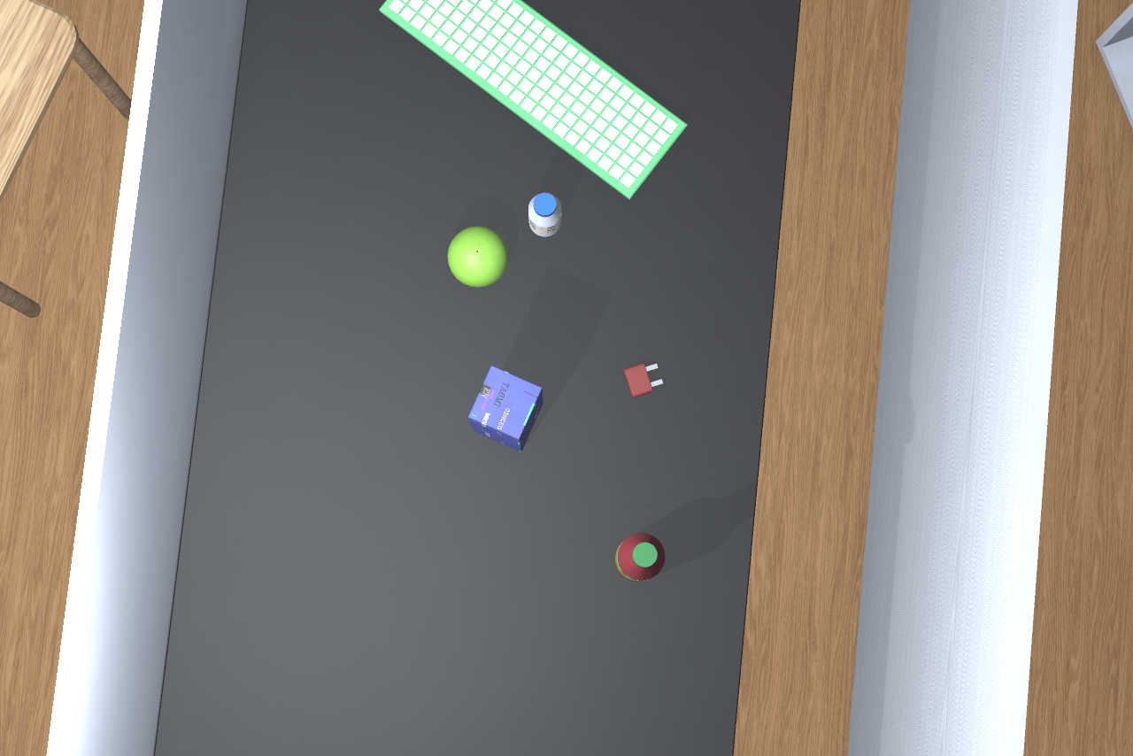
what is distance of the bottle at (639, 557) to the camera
7.8 feet

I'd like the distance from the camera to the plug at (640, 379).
8.6 feet

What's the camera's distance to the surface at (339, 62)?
8.8 feet

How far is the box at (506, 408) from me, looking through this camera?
8.0 feet

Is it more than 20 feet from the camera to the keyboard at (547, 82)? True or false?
False

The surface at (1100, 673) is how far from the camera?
10.8 feet

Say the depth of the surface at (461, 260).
8.5 feet

